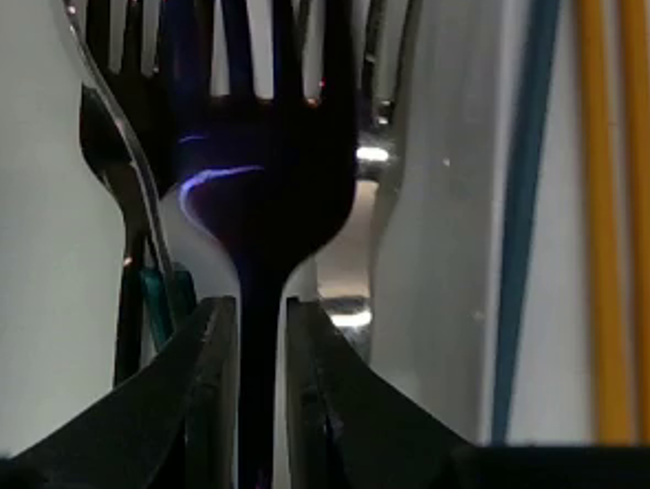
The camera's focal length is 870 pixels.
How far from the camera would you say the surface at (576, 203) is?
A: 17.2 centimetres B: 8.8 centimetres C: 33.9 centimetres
A: 17.2 centimetres
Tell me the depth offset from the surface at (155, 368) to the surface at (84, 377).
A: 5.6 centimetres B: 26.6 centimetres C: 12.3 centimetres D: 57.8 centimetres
A: 5.6 centimetres
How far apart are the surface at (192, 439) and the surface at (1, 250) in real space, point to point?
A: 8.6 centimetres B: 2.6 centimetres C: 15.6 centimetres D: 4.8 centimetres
A: 8.6 centimetres
